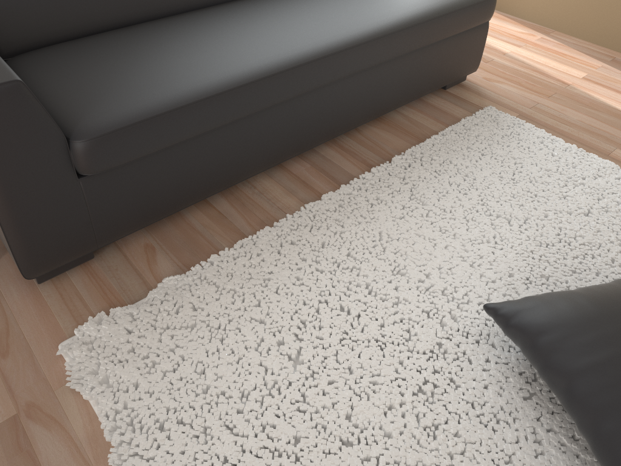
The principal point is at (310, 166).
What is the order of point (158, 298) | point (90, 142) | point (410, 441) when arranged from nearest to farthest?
point (410, 441) < point (90, 142) < point (158, 298)

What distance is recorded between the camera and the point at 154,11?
1.96 metres

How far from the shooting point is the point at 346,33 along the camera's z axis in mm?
1964

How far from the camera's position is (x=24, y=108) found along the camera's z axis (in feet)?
4.13

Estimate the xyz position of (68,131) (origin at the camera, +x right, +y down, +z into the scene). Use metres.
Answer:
(-0.64, -0.09, 1.40)

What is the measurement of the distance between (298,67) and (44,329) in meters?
1.08

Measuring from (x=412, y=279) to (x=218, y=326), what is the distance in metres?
0.59

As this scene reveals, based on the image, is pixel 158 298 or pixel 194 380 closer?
pixel 194 380

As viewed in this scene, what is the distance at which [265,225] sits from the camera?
1813 mm

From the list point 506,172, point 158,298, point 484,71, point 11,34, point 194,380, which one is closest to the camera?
point 194,380

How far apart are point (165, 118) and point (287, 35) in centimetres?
62

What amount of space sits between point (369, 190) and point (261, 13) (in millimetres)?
806

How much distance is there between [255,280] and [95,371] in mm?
479

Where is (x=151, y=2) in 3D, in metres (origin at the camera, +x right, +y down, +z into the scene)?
(-0.58, -0.60, 1.95)

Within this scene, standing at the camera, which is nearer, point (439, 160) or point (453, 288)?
point (453, 288)

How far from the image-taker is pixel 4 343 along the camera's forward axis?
4.63 ft

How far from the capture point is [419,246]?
68.0 inches

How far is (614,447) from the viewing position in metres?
1.08

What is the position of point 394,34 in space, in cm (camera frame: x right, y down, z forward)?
(32, -51, 205)

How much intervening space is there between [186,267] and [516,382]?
98 centimetres

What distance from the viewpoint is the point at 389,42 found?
6.69ft

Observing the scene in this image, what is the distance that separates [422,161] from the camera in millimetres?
2087

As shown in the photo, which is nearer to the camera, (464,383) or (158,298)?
(464,383)
